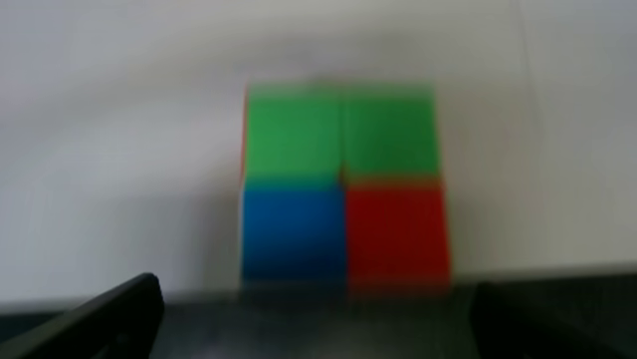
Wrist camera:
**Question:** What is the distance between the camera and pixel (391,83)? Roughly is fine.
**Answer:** 16 cm from the camera.

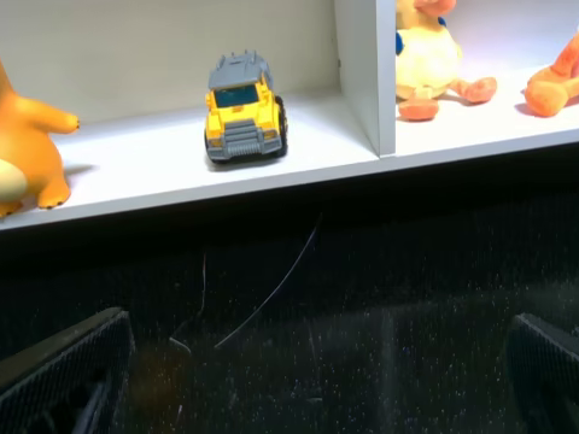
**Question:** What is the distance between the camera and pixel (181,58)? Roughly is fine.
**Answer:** 44 cm from the camera.

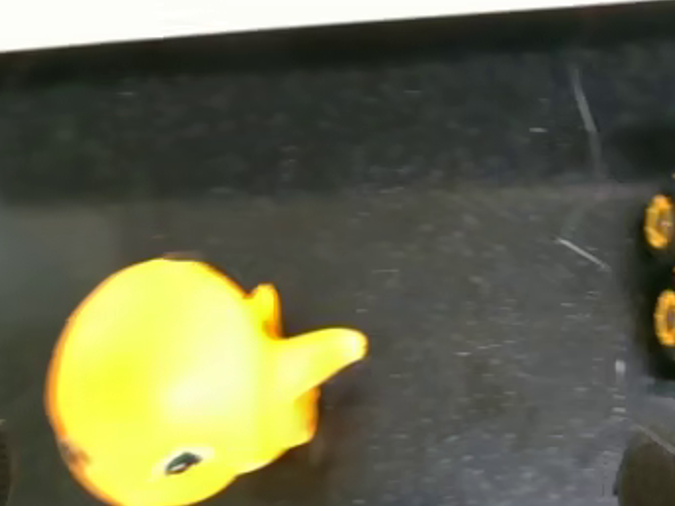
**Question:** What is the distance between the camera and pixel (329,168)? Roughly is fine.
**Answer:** 33 cm from the camera.

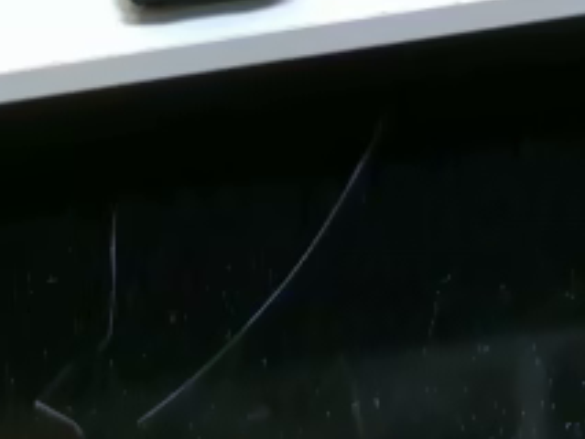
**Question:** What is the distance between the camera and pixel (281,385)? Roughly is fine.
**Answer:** 30 cm from the camera.

